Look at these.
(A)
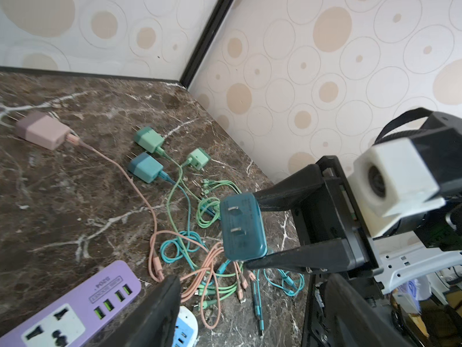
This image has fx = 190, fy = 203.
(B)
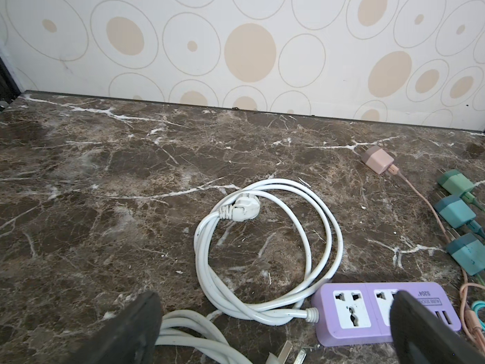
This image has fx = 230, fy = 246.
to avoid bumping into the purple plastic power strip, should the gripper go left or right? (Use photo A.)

right

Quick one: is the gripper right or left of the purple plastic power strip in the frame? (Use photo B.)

left

